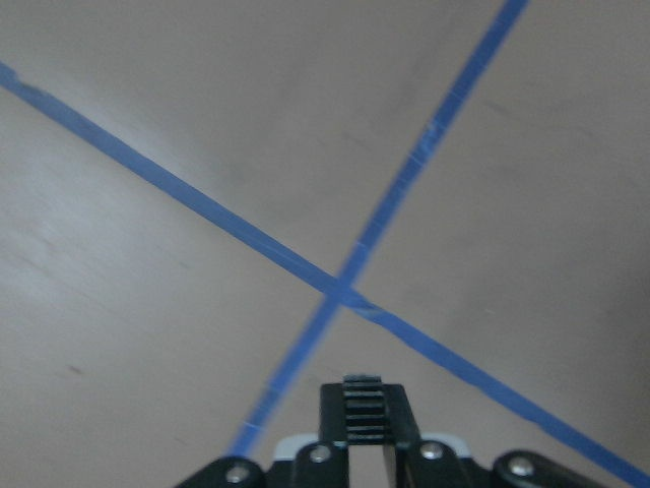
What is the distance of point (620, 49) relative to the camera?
23.1 cm

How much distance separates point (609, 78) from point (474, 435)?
193 mm

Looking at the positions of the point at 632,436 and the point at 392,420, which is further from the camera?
the point at 632,436

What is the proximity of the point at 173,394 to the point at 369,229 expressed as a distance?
0.441 feet

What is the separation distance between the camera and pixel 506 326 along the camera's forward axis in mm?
243

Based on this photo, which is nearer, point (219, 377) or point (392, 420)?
point (392, 420)

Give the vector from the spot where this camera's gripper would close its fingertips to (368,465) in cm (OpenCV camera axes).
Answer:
(1.0, 5.9, 9.0)

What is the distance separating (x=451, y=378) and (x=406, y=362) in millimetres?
25

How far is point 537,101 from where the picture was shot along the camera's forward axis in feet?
0.766

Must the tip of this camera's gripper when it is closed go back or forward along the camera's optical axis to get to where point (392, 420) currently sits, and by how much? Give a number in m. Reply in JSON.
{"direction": "back", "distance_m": 0.028}

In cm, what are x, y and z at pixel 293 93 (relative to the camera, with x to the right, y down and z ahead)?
(-1.7, -7.5, 23.4)

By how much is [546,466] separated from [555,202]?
6.44 inches

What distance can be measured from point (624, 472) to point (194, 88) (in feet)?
0.982

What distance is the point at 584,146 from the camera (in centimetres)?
23.5

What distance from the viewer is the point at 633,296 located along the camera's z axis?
0.790 feet

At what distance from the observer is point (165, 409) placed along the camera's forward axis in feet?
0.817

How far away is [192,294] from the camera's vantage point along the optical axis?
9.59 inches

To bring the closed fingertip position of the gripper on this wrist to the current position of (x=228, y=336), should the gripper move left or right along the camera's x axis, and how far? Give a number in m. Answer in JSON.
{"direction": "left", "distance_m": 0.063}

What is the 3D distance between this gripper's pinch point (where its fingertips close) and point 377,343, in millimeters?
86

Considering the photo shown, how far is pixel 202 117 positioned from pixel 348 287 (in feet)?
0.370

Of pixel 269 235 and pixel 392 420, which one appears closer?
pixel 392 420

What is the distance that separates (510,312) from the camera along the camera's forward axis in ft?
0.795

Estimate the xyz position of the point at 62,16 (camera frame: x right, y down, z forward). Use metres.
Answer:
(-0.131, -0.113, 0.232)

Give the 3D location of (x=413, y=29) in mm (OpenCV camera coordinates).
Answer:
(42, -105, 231)

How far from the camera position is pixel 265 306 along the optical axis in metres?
0.244
